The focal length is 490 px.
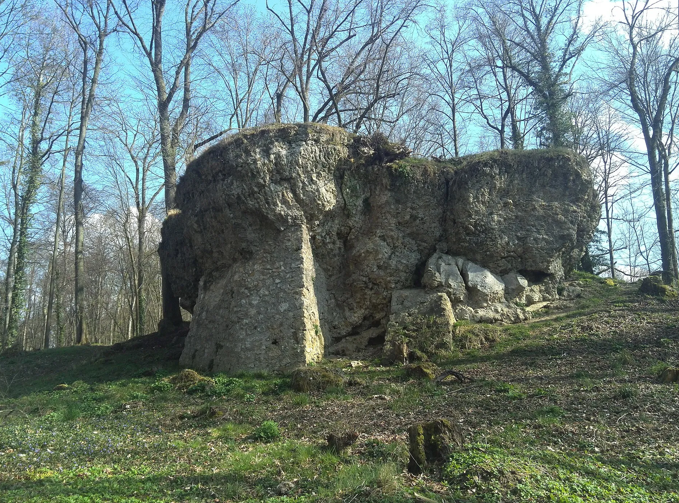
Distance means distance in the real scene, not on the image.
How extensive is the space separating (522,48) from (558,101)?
409 cm

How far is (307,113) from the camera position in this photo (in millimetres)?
18898

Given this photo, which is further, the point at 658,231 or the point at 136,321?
the point at 136,321

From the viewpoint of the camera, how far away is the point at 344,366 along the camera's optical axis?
10976 millimetres

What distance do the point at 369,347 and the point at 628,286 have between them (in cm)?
835

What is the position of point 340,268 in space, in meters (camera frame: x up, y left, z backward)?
(-0.47, -0.03, -13.42)

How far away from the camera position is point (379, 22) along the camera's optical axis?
19.0 meters

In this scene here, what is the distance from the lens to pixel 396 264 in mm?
13203

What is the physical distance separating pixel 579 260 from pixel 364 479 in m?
12.2

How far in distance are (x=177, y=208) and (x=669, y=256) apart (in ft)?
54.3

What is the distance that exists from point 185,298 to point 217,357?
16.0 ft

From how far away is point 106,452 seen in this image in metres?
6.64

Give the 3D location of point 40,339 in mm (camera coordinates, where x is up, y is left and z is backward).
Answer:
(-6337, 21456, -34989)

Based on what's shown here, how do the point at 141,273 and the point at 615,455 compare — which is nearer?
the point at 615,455

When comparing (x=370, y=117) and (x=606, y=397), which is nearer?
(x=606, y=397)

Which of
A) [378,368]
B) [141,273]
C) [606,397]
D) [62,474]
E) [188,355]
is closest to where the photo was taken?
[62,474]

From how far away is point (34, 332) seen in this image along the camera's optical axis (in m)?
33.9

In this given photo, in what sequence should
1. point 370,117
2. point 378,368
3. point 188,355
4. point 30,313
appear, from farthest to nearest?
1. point 30,313
2. point 370,117
3. point 188,355
4. point 378,368

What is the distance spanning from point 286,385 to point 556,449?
17.1 feet

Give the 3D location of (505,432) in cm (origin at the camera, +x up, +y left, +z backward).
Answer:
(-238, -218, -656)

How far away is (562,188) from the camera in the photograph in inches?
551

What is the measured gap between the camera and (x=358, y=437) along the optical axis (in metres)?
6.60

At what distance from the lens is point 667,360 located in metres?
9.35
